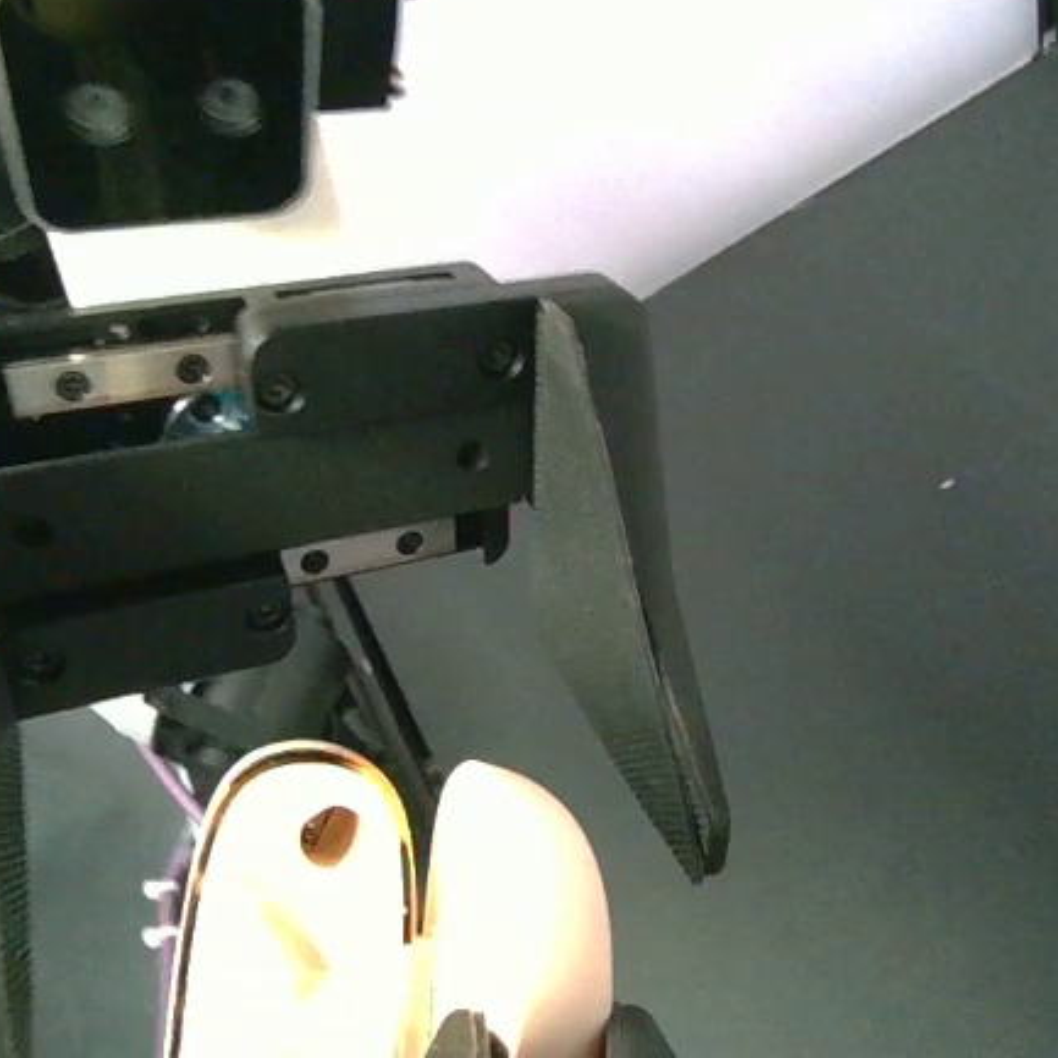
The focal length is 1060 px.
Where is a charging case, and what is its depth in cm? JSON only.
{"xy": [331, 959], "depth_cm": 10.5}
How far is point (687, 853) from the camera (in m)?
0.16
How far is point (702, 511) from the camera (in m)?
0.62
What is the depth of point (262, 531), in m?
0.19
